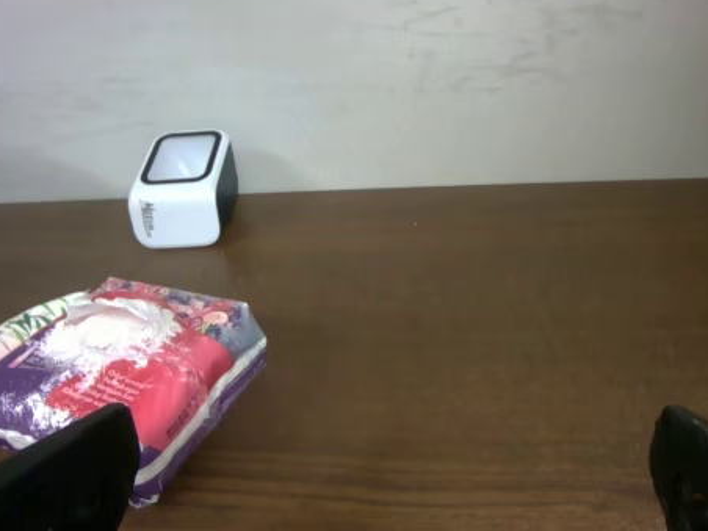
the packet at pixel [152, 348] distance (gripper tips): 23 cm
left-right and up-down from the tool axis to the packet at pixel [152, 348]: left by 13 cm, then down by 10 cm
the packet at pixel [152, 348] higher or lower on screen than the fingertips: higher
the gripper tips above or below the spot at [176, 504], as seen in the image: above
